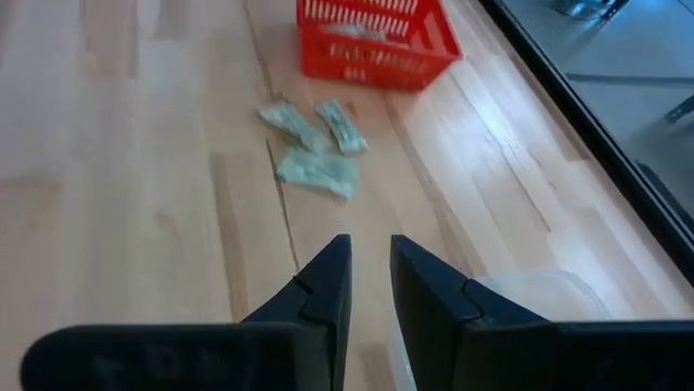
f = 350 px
Along the camera's viewing axis, the spot at [480, 244] is 28.2 centimeters out.
From the lens, the spot at [132, 285] is about 19.9 centimeters away.
In the real scene, the spot at [440, 120] and the spot at [161, 52] are separated by 26.0 centimeters, point to point.
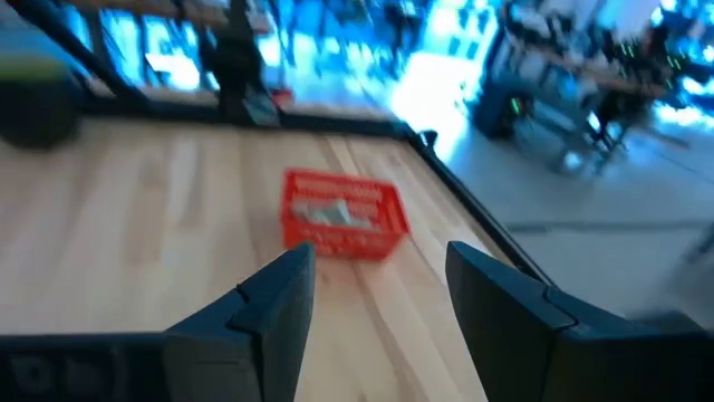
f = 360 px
Along the camera's viewing axis, the spot at [360, 42] is 411.3 centimeters out.
From the lens, the spot at [123, 238] is about 38.9 centimeters away.
In the real scene, the spot at [123, 238] and the spot at [379, 243] are separated by 28.0 centimeters, point to point.
